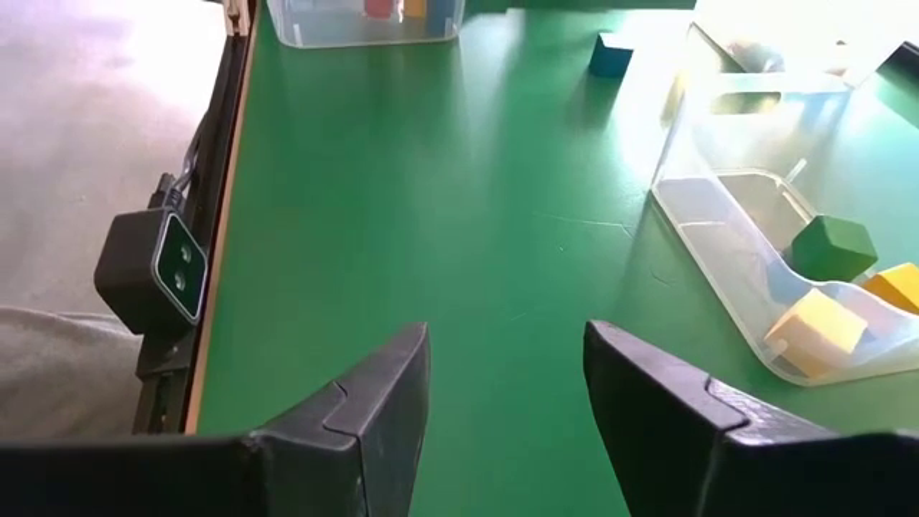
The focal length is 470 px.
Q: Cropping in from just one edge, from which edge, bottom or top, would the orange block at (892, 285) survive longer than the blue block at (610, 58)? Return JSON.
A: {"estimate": "top"}
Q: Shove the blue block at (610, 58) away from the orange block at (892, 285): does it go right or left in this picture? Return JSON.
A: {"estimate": "left"}
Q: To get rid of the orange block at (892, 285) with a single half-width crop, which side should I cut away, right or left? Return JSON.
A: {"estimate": "right"}
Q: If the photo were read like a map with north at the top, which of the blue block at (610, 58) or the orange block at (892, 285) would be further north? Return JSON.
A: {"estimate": "the blue block"}
